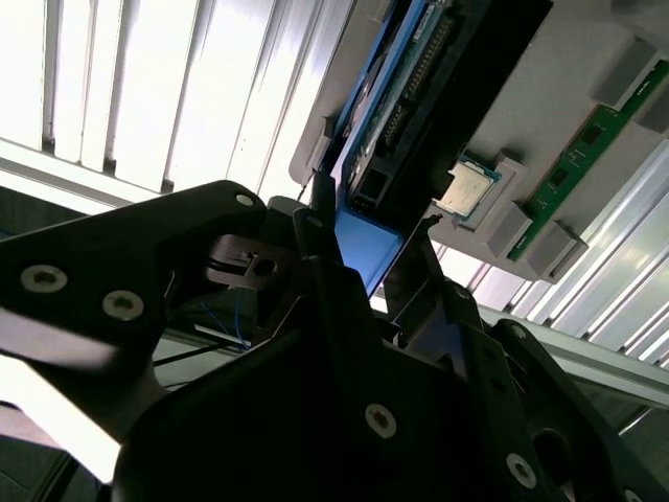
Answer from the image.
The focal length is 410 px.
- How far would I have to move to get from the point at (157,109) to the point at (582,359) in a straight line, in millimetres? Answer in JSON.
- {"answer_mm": 395}
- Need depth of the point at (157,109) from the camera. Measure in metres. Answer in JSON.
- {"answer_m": 0.257}
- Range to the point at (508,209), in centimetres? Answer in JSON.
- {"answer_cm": 27.5}
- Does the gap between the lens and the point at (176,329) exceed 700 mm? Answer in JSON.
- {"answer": true}
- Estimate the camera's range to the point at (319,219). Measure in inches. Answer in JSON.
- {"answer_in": 4.5}
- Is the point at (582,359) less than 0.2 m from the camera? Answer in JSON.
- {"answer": false}
